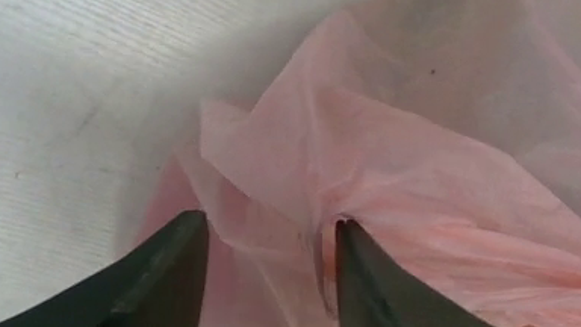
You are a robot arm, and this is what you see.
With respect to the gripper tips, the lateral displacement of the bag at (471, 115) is 11.9 cm right.
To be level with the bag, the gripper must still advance 18.4 cm.
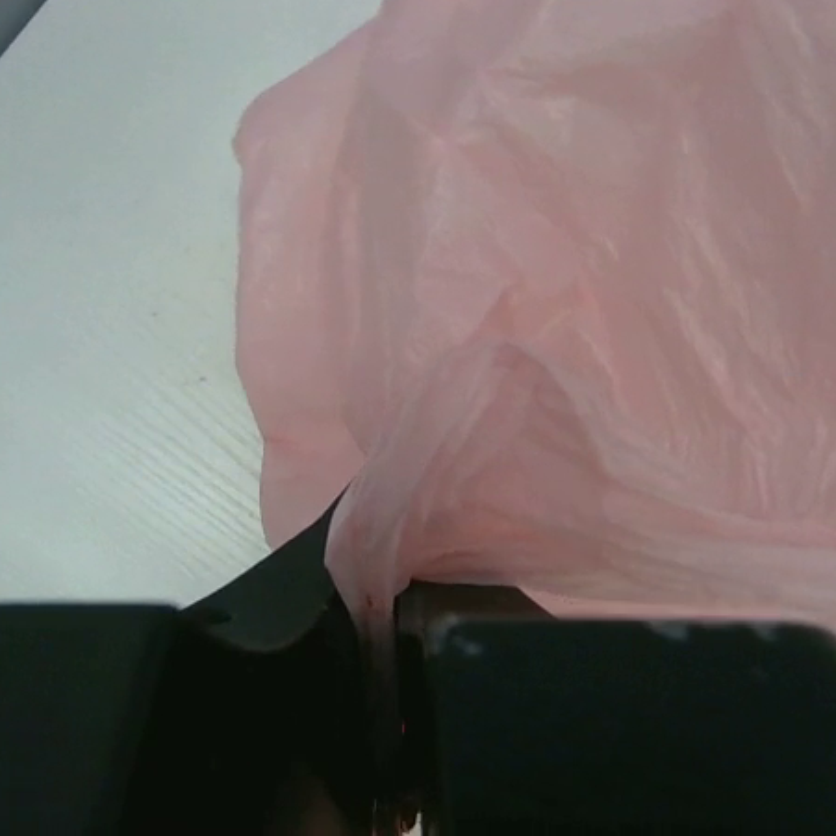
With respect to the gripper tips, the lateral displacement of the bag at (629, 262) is 7.5 cm right.
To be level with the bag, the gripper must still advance 11.6 cm.
